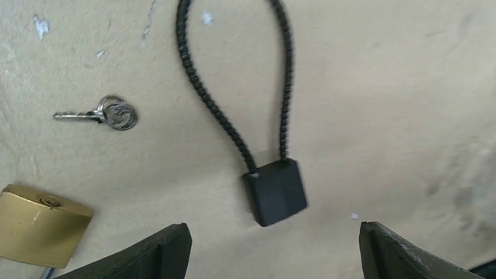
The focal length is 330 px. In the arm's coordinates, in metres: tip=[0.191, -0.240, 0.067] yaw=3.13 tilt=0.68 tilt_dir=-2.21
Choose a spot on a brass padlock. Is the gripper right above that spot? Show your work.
Brass padlock: pixel (36, 224)
Where the gripper would land: (244, 195)
Offset right in the image ≈ -0.099 m
Offset up in the image ≈ 0.002 m
Image right, in the arm's axes = (cos(yaw), sin(yaw)) = (cos(3.13), sin(3.13)) = (-1.000, 0.012)
Image up, in the arm's axes = (-sin(yaw), cos(yaw)) = (-0.012, -1.000)
Move = offset right × image right + offset up × image up = -0.099 × (-1.000, 0.012) + 0.002 × (-0.012, -1.000) = (0.099, -0.003) m
Target = tip + move = (0.191, -0.240) + (0.099, -0.003) = (0.290, -0.243) m
Distance to move = √(0.099² + (-0.003)²) = 0.099 m
Lined up (within 0.02 m)? 0.099 ≥ 0.02, so no
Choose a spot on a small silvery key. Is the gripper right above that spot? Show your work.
Small silvery key: pixel (114, 113)
Where the gripper would land: (244, 195)
Offset right in the image ≈ -0.062 m
Offset up in the image ≈ 0.049 m
Image right, in the arm's axes = (cos(yaw), sin(yaw)) = (cos(3.13), sin(3.13)) = (-1.000, 0.012)
Image up, in the arm's axes = (-sin(yaw), cos(yaw)) = (-0.012, -1.000)
Move = offset right × image right + offset up × image up = -0.062 × (-1.000, 0.012) + 0.049 × (-0.012, -1.000) = (0.061, -0.050) m
Target = tip + move = (0.191, -0.240) + (0.061, -0.050) = (0.252, -0.290) m
Distance to move = √(0.061² + (-0.050)²) = 0.079 m
Lined up (within 0.02 m)? 0.079 ≥ 0.02, so no
